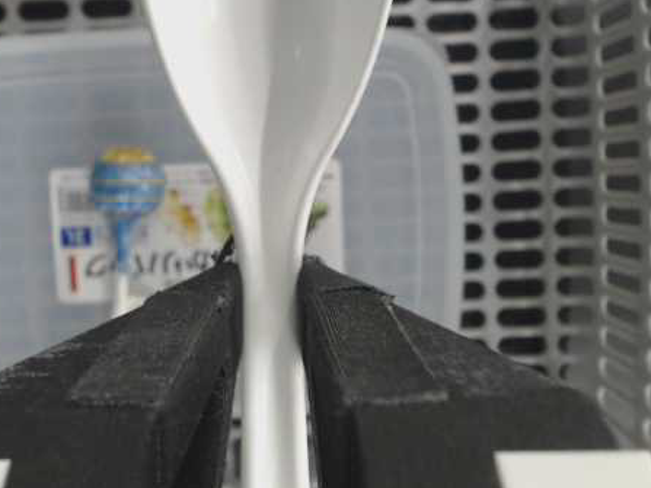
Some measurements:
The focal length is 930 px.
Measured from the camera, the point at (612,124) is four hundred twenty-one millimetres away.
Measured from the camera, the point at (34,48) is three hundred sixty-one millimetres away.
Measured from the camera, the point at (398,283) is three hundred seventy-six millimetres away.
